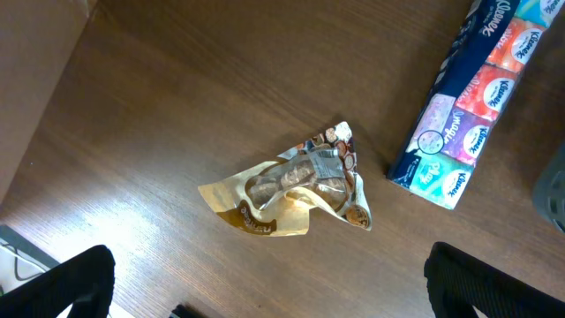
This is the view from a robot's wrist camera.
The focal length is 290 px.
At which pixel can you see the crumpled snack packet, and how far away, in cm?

(296, 189), 35.6 cm

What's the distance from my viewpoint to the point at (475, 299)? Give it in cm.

6.9 cm

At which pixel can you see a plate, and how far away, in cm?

There isn't a plate in this view.

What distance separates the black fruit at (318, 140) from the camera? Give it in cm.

I can't find the black fruit in this picture.

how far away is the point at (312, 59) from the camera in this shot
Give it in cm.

39.6 cm

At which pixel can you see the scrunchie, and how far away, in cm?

I can't spot any scrunchie.

